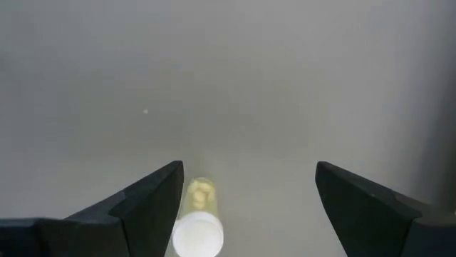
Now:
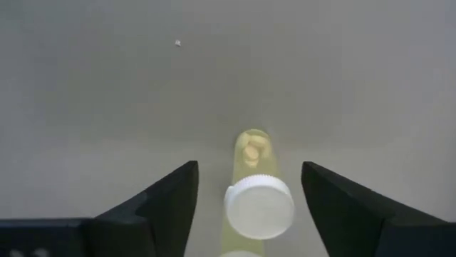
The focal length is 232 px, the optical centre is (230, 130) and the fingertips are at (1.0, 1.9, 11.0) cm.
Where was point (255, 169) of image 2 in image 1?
[202, 209]
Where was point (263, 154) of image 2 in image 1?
[209, 197]
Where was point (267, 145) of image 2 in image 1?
[212, 190]
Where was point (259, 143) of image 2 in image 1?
[206, 188]
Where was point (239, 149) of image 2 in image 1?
[189, 193]
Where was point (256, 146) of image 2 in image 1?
[203, 191]
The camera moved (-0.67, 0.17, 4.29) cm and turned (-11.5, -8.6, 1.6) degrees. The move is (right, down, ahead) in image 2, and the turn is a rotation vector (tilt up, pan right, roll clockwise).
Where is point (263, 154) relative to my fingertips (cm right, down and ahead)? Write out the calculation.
Same point in image 1: (209, 197)
Lens distortion: small
Without the rotation = (209, 197) rotated by (11.5, 8.6, -1.6) degrees = (245, 149)
Disparity in x = 245 − 263 = -18 px
Pixels from centre = 245 − 230 = 15 px
Depth = (focal length × move right − pixels from centre × move ahead) / disparity = (232 × (-0.67) − 15 × 4.29) / (-18) = (-155.44 − 64.35) / (-18) = -219.79 / (-18) = 12.2 cm
Right of the camera = (x − centre x) × depth / focal length = (263 − 230) × 12.2 / 232 = 1.7 cm
Down from the camera = (y − centre y) × depth / focal length = (154 − 130) × 12.2 / 232 = 1.3 cm
Offset = (right, down, depth) − fingertips = (1.7, 1.3, 12.2) − (1.0, 1.9, 11.0) = (0.7, -0.6, 1.2) cm
Would the fingertips close on that exact spot? maybe
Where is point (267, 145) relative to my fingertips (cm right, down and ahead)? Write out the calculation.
Same point in image 1: (212, 190)
Lens distortion: small
Without the rotation = (212, 190) rotated by (11.5, 8.6, -1.6) degrees = (248, 142)
Disparity in x = 248 − 267 = -19 px
Pixels from centre = 248 − 230 = 18 px
Depth = (focal length × move right − pixels from centre × move ahead) / disparity = (232 × (-0.67) − 18 × 4.29) / (-19) = (-155.44 − 77.22) / (-19) = -232.66 / (-19) = 12.2 cm
Right of the camera = (x − centre x) × depth / focal length = (267 − 230) × 12.2 / 232 = 1.9 cm
Down from the camera = (y − centre y) × depth / focal length = (145 − 130) × 12.2 / 232 = 0.8 cm
Offset = (right, down, depth) − fingertips = (1.9, 0.8, 12.2) − (1.0, 1.9, 11.0) = (0.9, -1.1, 1.2) cm
Would the fingertips close on that exact spot? no
